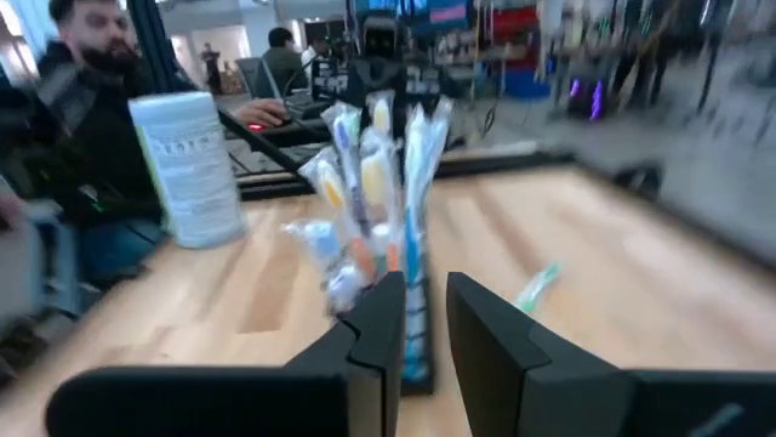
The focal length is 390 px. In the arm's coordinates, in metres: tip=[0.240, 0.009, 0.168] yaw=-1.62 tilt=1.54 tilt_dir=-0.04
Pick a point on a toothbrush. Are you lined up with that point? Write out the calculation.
Toothbrush: at (540, 283)
Where the gripper would land if it went straight down: below the image
Gap right in the image ≈ 0.138 m
Gap up in the image ≈ 0.267 m
Image right, in the arm's axes = (cos(yaw), sin(yaw)) = (cos(-1.62), sin(-1.62)) = (-0.049, -0.999)
Image up, in the arm's axes = (-sin(yaw), cos(yaw)) = (0.999, -0.049)
Move = gap right · image right + gap up · image up = 0.138 · (-0.049, -0.999) + 0.267 · (0.999, -0.049) = (0.260, -0.151) m
New position = tip + move = (0.240, 0.009) + (0.260, -0.151) = (0.500, -0.142) m
Length of the move = √(0.260² + (-0.151)²) = 0.301 m
Lined up (within 0.02 m)? 0.301 ≥ 0.02, so no
